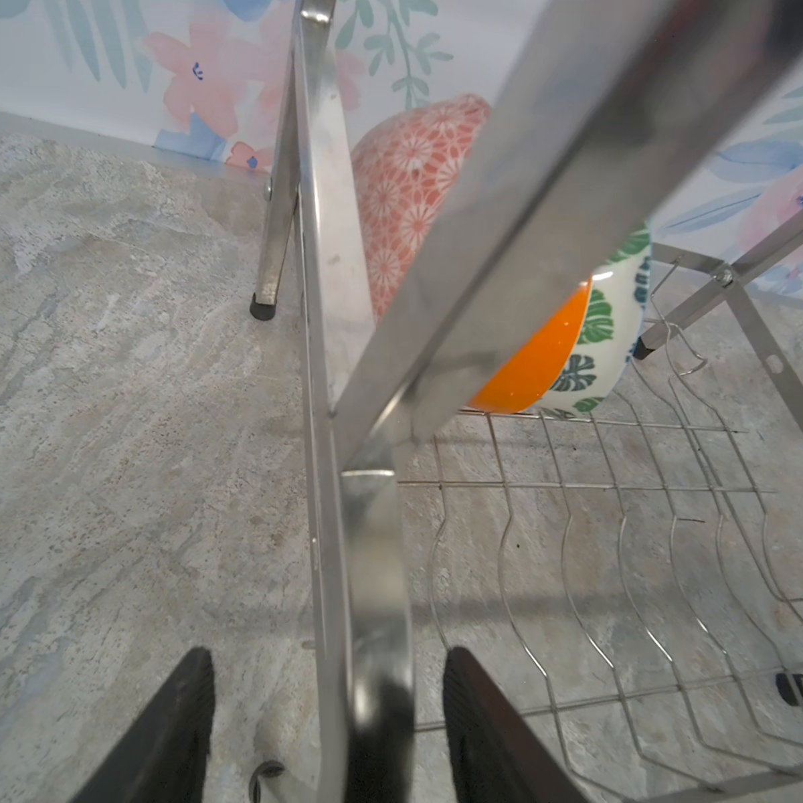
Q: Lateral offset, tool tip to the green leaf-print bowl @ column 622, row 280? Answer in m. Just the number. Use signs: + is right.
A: +0.101
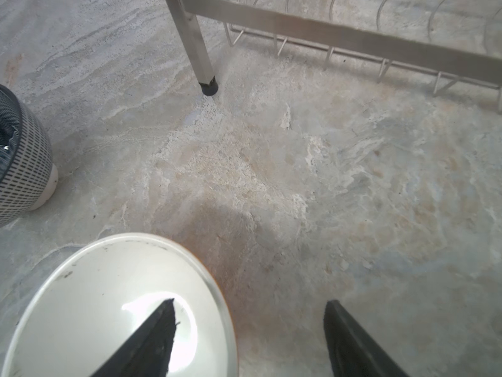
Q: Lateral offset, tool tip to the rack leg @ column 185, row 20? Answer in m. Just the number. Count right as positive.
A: -0.042
